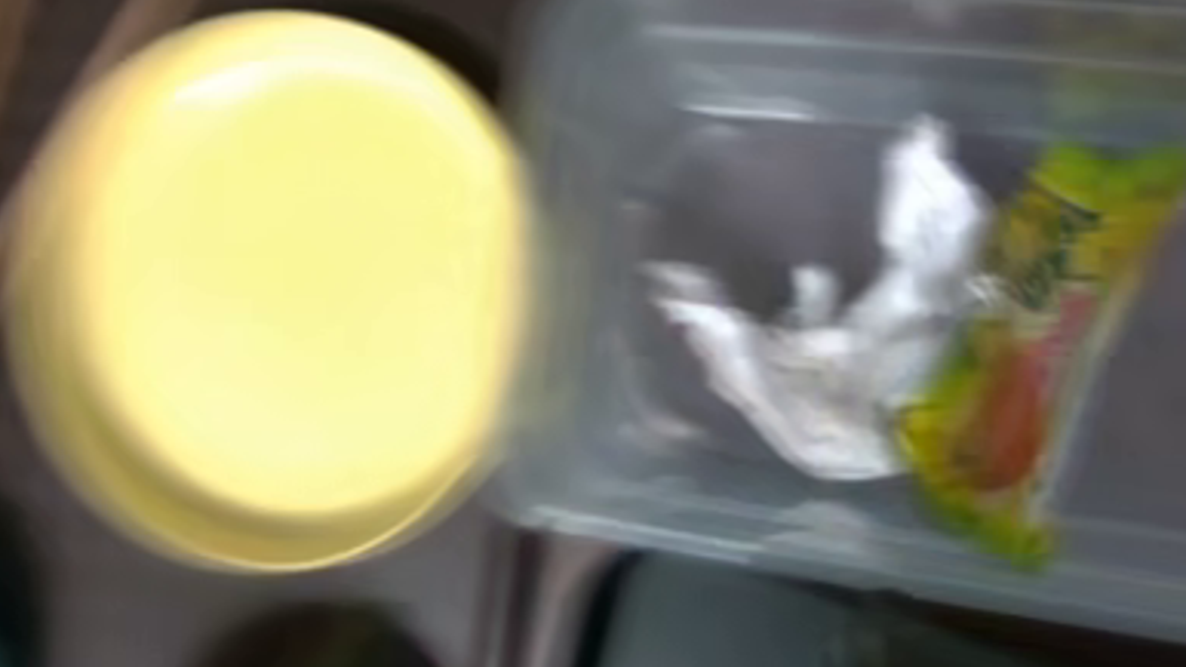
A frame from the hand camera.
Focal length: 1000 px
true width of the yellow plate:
18.4 cm.
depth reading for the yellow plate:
35.3 cm.
